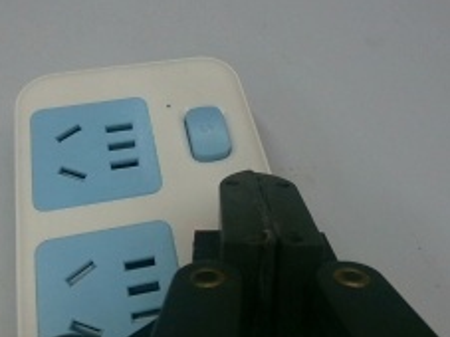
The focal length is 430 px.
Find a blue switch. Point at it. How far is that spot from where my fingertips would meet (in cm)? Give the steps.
Where the fingertips would meet: pixel (249, 211), depth ≈ 11.2 cm
Blue switch: pixel (209, 137), depth ≈ 12.3 cm
Forward = object depth − fingertip depth = 12.3 − 11.2 = 1.1 cm
Right of the fingertips ≈ -1.1 cm
Down from the fingertips ≈ -2.0 cm
Straight-line distance = √(forward² + right² + down²) = √(1.1² + (-1.1)² + (-2.0)²) = 2.5 cm
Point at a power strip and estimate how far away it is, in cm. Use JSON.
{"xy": [135, 133], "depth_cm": 12.4}
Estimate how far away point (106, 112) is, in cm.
12.7
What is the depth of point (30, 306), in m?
0.100
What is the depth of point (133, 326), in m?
0.099
